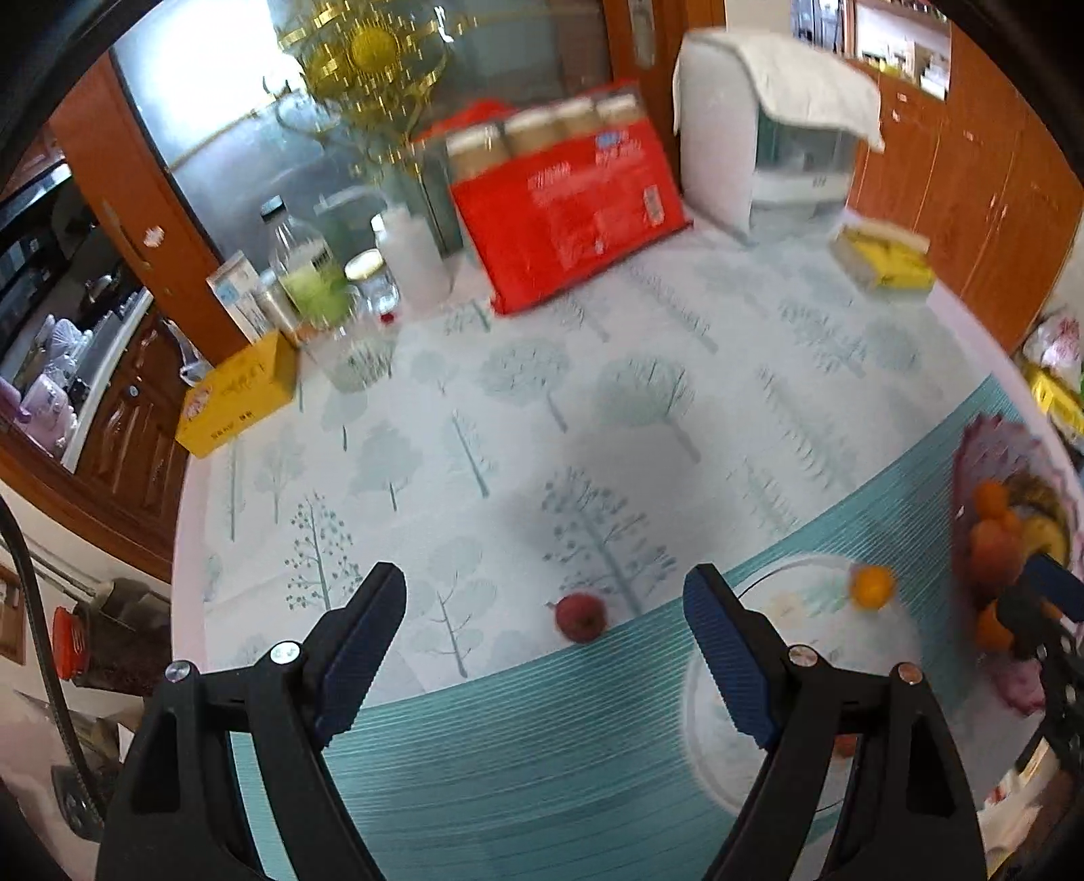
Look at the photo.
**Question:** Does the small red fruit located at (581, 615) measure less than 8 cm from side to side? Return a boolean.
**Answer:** True

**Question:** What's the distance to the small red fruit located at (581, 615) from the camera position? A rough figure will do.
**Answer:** Around 24 cm

